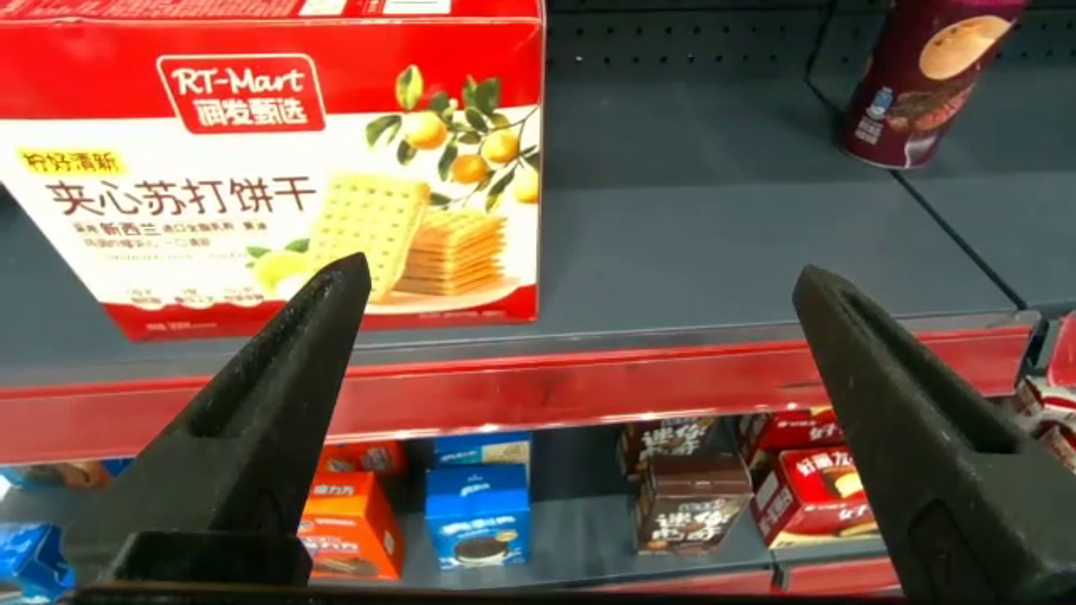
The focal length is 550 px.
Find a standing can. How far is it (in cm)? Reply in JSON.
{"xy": [917, 76], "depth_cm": 34.1}
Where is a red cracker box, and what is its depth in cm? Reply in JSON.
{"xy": [276, 160], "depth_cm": 19.6}
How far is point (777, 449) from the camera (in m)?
0.595
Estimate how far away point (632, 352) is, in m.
0.259
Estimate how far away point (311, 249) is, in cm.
22.5
